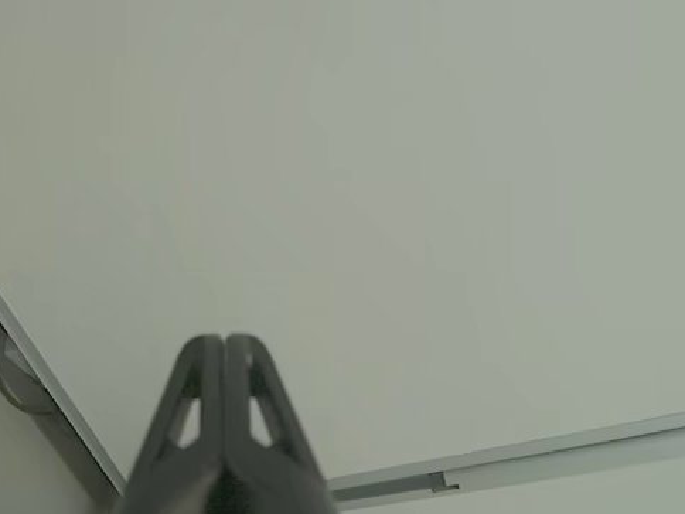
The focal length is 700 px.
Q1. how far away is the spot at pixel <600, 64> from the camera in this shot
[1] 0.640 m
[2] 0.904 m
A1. 1

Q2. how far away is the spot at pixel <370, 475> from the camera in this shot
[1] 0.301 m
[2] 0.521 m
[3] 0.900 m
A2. 3

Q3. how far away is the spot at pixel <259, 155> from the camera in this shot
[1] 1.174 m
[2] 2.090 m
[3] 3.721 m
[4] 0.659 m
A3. 4

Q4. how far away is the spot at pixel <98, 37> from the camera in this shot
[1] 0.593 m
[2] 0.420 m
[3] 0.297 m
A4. 1

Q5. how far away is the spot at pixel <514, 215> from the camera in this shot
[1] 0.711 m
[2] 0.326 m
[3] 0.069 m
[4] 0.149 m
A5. 1

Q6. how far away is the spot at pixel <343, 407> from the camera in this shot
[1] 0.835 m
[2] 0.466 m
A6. 1

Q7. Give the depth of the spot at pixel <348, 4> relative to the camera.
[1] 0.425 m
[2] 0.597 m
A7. 2

